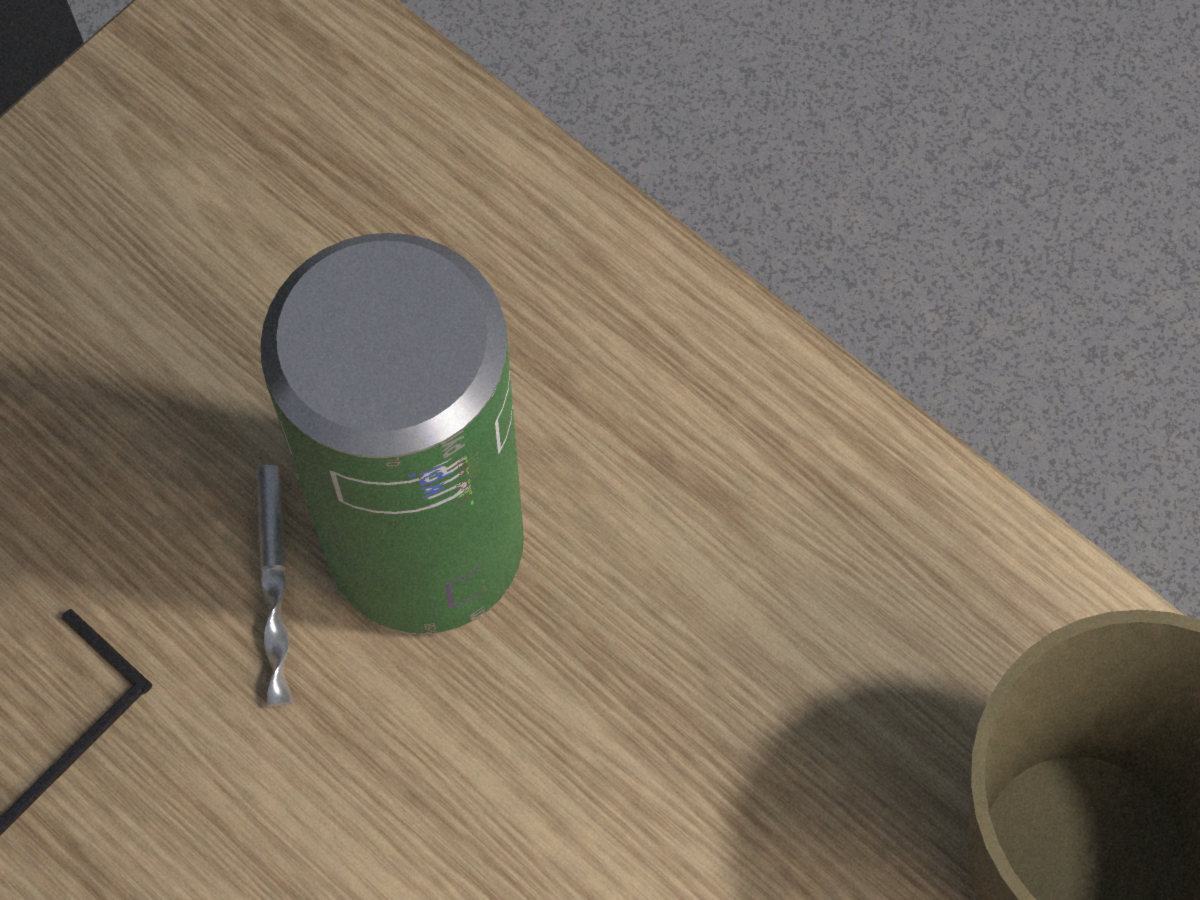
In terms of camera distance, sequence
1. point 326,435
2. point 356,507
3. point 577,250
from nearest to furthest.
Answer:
point 326,435, point 356,507, point 577,250

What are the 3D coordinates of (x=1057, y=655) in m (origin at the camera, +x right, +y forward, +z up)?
(0.105, 0.496, -0.047)

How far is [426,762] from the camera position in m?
0.561

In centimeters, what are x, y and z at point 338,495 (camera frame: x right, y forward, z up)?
(-5.9, 48.2, -1.0)

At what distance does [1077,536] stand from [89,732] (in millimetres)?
269

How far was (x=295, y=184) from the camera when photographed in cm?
62.5

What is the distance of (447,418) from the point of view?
17.86 inches

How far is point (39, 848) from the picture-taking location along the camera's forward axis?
55.2 centimetres

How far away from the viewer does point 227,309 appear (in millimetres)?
610

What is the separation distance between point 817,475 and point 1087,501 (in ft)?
2.717

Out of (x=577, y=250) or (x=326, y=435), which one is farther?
(x=577, y=250)

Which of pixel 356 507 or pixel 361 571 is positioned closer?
pixel 356 507

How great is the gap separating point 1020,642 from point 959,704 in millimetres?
24

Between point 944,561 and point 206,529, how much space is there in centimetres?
20.0

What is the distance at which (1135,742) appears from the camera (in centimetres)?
54.4

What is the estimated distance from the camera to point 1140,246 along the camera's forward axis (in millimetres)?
1449

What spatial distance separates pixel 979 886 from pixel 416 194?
0.826ft

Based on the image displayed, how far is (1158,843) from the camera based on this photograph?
55.0cm

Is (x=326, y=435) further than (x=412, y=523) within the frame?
No

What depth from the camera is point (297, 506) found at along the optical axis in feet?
1.928

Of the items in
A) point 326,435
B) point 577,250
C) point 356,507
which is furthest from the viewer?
point 577,250

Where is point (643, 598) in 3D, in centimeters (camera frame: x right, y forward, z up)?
(1.2, 57.8, -4.0)

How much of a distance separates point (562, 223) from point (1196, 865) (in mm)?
247
